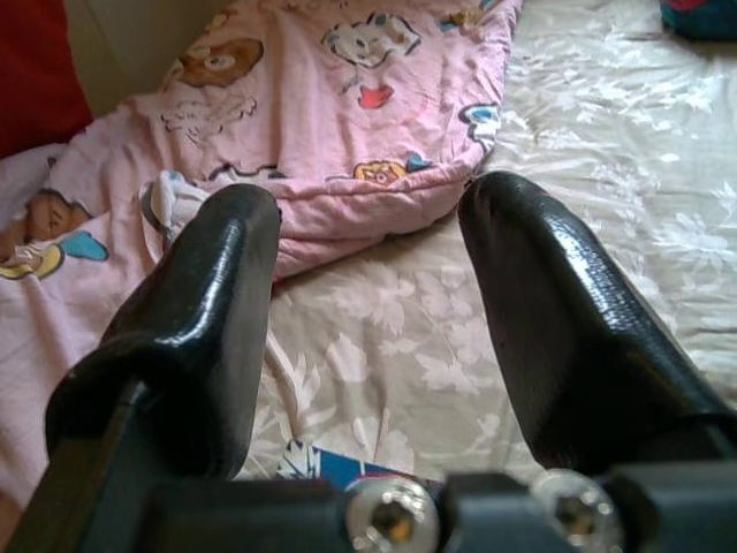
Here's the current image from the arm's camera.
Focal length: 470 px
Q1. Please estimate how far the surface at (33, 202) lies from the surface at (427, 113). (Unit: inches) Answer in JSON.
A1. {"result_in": 21.2}

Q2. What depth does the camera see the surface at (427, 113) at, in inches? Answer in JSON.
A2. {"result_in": 26.7}

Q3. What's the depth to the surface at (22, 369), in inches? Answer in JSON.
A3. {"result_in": 14.8}

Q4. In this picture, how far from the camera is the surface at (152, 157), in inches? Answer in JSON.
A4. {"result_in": 25.2}

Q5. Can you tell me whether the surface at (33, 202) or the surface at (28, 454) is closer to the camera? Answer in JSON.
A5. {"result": "surface at (28, 454)"}

